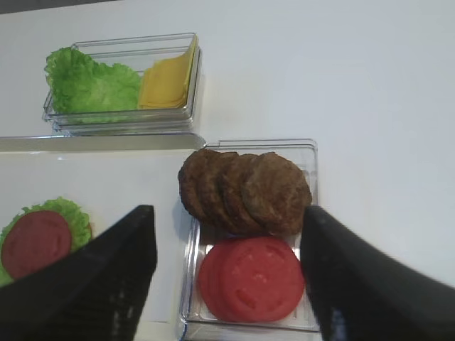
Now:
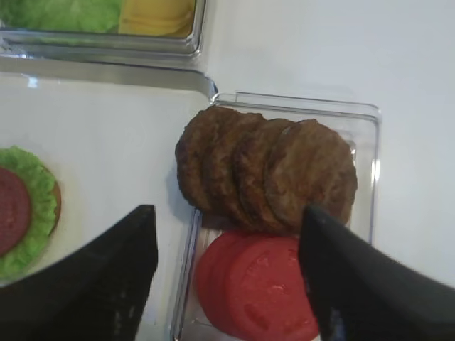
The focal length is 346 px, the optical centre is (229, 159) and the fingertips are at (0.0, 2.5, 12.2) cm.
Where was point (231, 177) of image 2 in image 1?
[217, 190]
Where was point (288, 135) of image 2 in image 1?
[255, 161]
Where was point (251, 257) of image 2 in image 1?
[238, 254]
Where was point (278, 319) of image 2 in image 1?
[262, 299]
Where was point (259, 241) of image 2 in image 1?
[243, 241]
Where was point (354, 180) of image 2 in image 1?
[308, 194]
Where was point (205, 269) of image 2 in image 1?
[205, 271]
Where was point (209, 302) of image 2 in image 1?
[209, 294]
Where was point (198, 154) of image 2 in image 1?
[194, 177]
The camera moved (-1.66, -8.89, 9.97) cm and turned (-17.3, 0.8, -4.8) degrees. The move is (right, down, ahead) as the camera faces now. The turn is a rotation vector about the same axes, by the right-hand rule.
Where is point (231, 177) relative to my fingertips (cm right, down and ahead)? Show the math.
Same point in image 1: (217, 190)
Lens distortion: small
With the camera's turn undone = (217, 190) rotated by (17.3, -0.8, 4.8) degrees = (214, 83)
Disparity in y = 83 - 177 = -94 px
Pixels from centre = 83 - 159 = -76 px
Depth = (focal length * move down - pixels from centre * move ahead) / disparity = (346 * (-8.89) - (-76) * 9.97) / (-94) = (-3075.94 - (-757.72)) / (-94) = -2318.22 / (-94) = 24.7 cm
Right of the camera = (x - centre x) * depth / focal length = (231 - 229) * 24.7 / 346 = 0.1 cm
Down from the camera = (y - centre y) * depth / focal length = (177 - 159) * 24.7 / 346 = 1.3 cm
From the fingertips = (right, down, depth) - fingertips = (0.1, 1.3, 24.7) - (0.0, 2.5, 12.2) = (0.1, -1.2, 12.5) cm
Is that point where the fingertips would close? no
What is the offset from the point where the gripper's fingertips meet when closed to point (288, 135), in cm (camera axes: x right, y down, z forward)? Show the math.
Same point in image 1: (255, 161)
Lens distortion: small
With the camera's turn undone = (255, 161) rotated by (17.3, -0.8, 4.8) degrees = (255, 56)
Disparity in y = 56 - 135 = -79 px
Pixels from centre = 56 - 159 = -103 px
Depth = (focal length * move down - pixels from centre * move ahead) / disparity = (346 * (-8.89) - (-103) * 9.97) / (-79) = (-3075.94 - (-1026.91)) / (-79) = -2049.03 / (-79) = 25.9 cm
Right of the camera = (x - centre x) * depth / focal length = (288 - 229) * 25.9 / 346 = 4.4 cm
Down from the camera = (y - centre y) * depth / focal length = (135 - 159) * 25.9 / 346 = -1.8 cm
From the fingertips = (right, down, depth) - fingertips = (4.4, -1.8, 25.9) - (0.0, 2.5, 12.2) = (4.4, -4.3, 13.7) cm
Is that point where the fingertips would close? no
